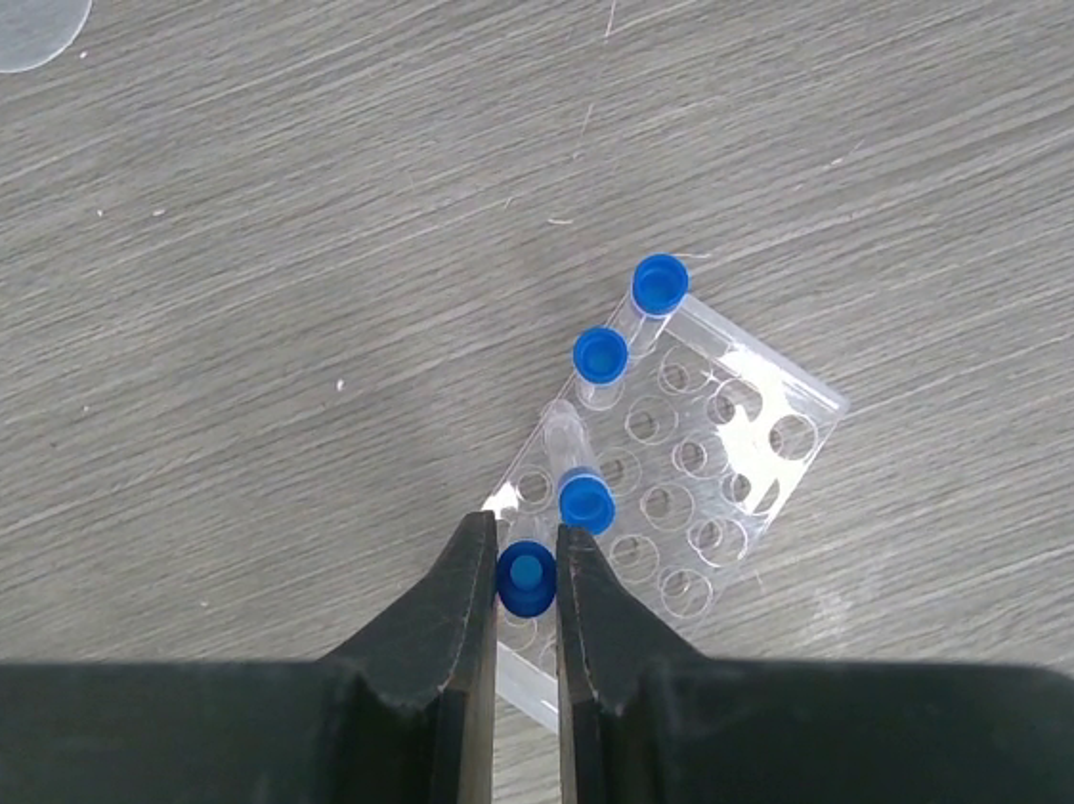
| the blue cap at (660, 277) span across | 1.3 centimetres |
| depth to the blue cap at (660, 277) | 17.1 centimetres |
